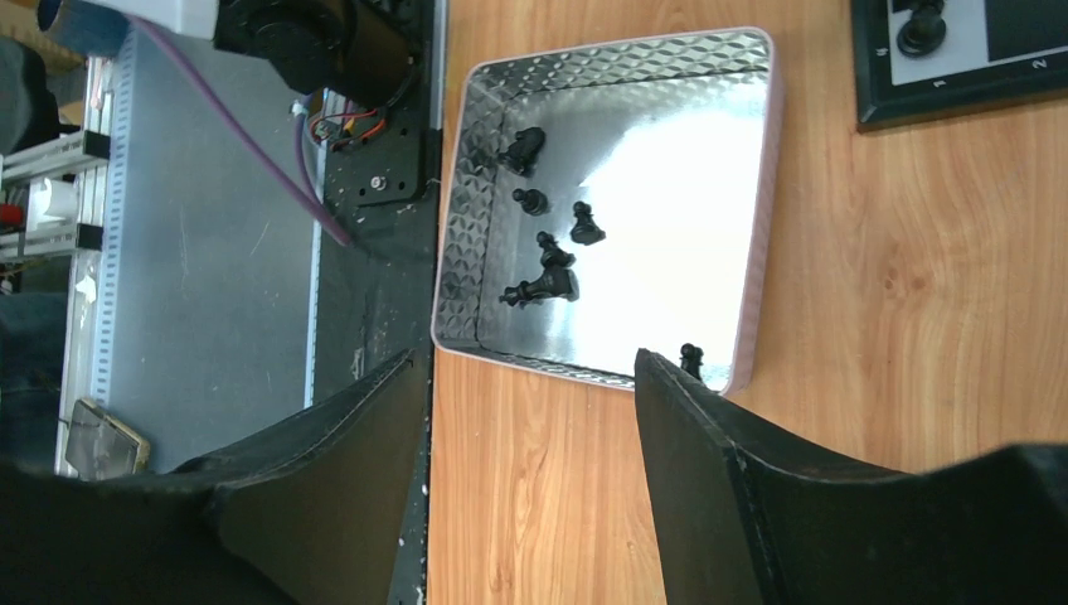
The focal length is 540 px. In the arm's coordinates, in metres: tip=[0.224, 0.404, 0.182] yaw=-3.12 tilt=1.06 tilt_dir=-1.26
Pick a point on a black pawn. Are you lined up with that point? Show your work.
Black pawn: pixel (587, 233)
Where the gripper would land if lowered vertically: (664, 361)
Gap right in the image ≈ -0.039 m
Gap up in the image ≈ 0.075 m
Image right, in the arm's axes = (cos(yaw), sin(yaw)) = (cos(-3.12), sin(-3.12)) = (-1.000, -0.022)
Image up, in the arm's axes = (-sin(yaw), cos(yaw)) = (0.022, -1.000)
Move = gap right × image right + gap up × image up = -0.039 × (-1.000, -0.022) + 0.075 × (0.022, -1.000) = (0.041, -0.074) m
New position = tip + move = (0.224, 0.404) + (0.041, -0.074) = (0.265, 0.330) m
Length of the move = √(0.041² + (-0.074)²) = 0.085 m
Lined up (within 0.02 m)? 0.085 ≥ 0.02, so no
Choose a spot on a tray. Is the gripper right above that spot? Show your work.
Tray: pixel (654, 110)
Where the gripper would land if lowered vertically: (664, 361)
Gap right in the image ≈ 0.001 m
Gap up in the image ≈ 0.143 m
Image right, in the arm's axes = (cos(yaw), sin(yaw)) = (cos(-3.12), sin(-3.12)) = (-1.000, -0.022)
Image up, in the arm's axes = (-sin(yaw), cos(yaw)) = (0.022, -1.000)
Move = gap right × image right + gap up × image up = 0.001 × (-1.000, -0.022) + 0.143 × (0.022, -1.000) = (0.002, -0.143) m
New position = tip + move = (0.224, 0.404) + (0.002, -0.143) = (0.226, 0.261) m
Length of the move = √(0.002² + (-0.143)²) = 0.143 m
Lined up (within 0.02 m)? 0.143 ≥ 0.02, so no
